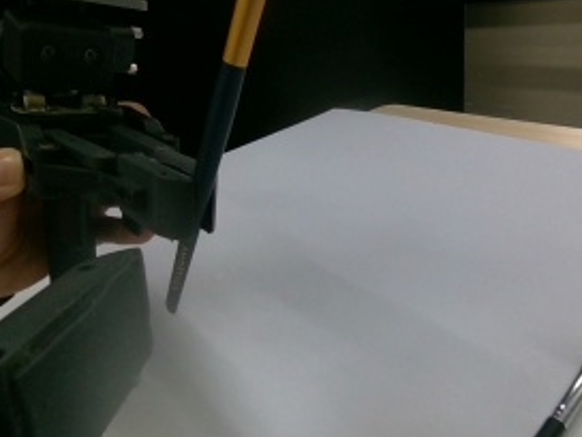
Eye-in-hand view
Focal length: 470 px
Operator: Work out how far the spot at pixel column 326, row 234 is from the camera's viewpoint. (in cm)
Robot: 36.3 centimeters
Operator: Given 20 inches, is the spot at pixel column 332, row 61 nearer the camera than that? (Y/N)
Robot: N
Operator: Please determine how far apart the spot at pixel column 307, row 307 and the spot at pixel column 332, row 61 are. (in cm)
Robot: 98.7 centimeters
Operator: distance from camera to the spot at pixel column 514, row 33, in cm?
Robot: 151.5 centimeters
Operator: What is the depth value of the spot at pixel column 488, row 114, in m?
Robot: 1.730 meters
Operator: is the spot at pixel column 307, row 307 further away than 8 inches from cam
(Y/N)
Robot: Y
